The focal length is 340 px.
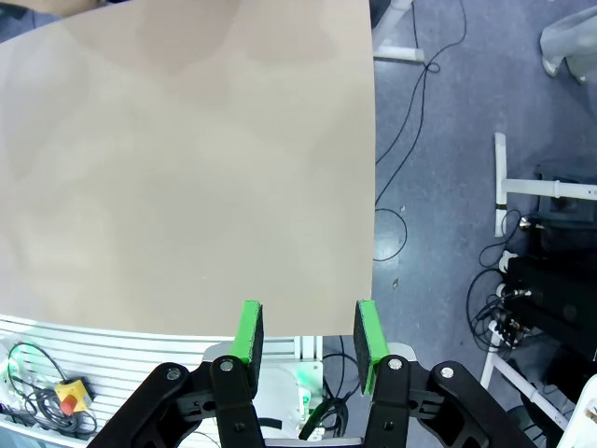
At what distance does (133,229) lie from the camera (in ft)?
1.664

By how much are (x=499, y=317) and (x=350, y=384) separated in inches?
31.63

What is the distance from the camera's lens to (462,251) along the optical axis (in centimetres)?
145.9

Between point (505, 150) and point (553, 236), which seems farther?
point (505, 150)

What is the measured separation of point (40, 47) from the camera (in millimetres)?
448

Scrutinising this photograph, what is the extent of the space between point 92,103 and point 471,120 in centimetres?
148.6

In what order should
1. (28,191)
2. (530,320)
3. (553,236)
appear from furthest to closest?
(553,236), (530,320), (28,191)

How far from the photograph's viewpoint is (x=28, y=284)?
50.7 cm

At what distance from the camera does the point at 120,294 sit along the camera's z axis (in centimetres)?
52.0

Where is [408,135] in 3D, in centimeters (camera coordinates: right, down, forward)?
(46.5, -40.4, 137.3)

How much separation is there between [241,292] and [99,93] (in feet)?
1.371

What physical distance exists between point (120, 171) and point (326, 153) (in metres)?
0.334

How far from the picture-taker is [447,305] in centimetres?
149.2

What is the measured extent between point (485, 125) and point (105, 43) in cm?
153.1

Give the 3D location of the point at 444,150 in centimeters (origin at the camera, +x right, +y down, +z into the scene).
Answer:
(64.2, -35.1, 138.9)

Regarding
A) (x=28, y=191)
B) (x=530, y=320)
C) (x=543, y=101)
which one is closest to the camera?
(x=28, y=191)

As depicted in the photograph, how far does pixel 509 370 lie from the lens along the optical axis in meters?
1.339

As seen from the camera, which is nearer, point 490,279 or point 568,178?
point 568,178

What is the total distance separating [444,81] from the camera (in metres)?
1.343

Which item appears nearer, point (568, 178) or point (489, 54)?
point (568, 178)

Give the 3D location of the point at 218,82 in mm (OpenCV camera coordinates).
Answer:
(-127, -229, 485)

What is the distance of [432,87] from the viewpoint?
134.5 cm

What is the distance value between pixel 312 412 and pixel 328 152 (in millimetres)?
525
